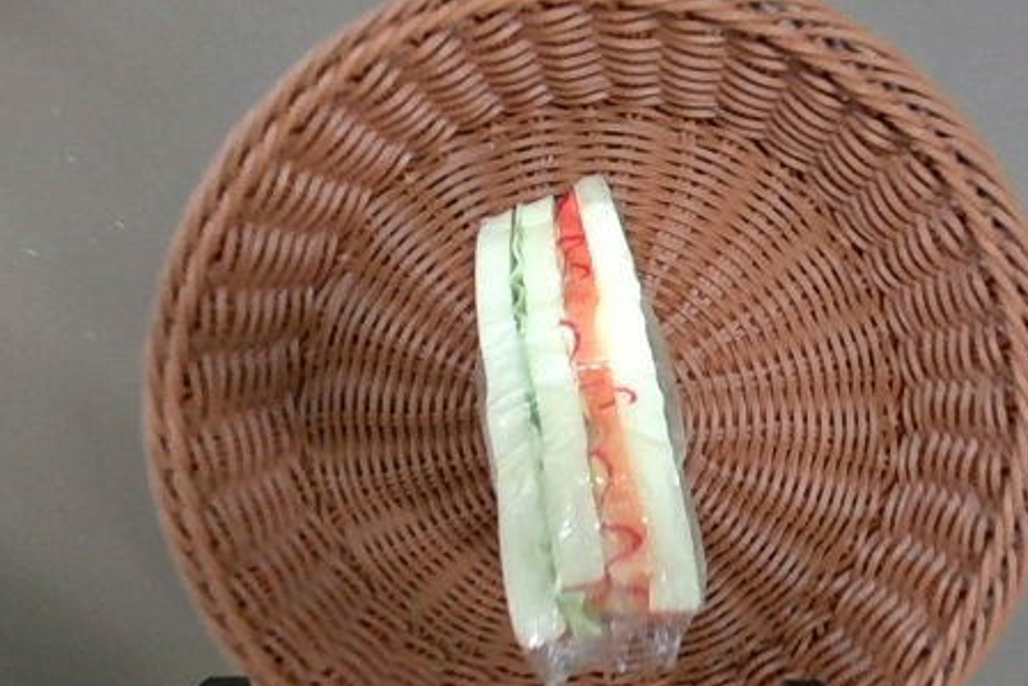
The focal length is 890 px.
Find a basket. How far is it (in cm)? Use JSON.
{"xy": [836, 306], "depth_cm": 31.8}
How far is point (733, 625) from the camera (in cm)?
33.9
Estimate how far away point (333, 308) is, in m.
0.323
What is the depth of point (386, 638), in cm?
33.7
